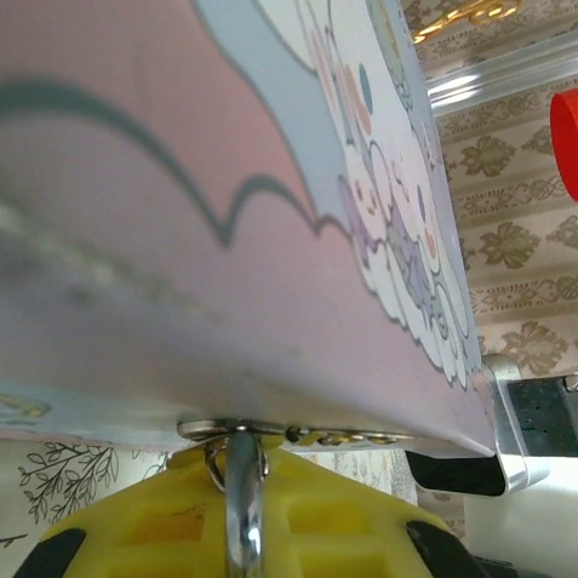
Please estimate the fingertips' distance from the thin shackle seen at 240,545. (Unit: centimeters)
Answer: 3.6
